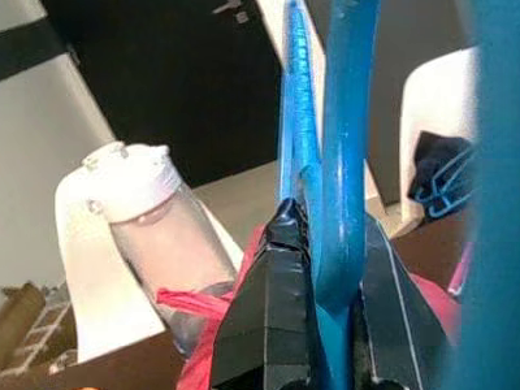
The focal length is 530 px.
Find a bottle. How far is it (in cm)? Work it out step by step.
Pixel: (165, 238)
Edge pixels: (127, 262), (204, 214)
Span in the image = sqrt((204 - 127)^2 + (262 - 214)^2) = 91 px
Real span ≈ 7.2 cm
Distance = focal length * real span / span in the image = 530 * 7.2 / 91 = 41.9 cm
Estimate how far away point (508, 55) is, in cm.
4.3
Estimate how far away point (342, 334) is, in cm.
7.0
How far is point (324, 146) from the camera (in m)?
0.073
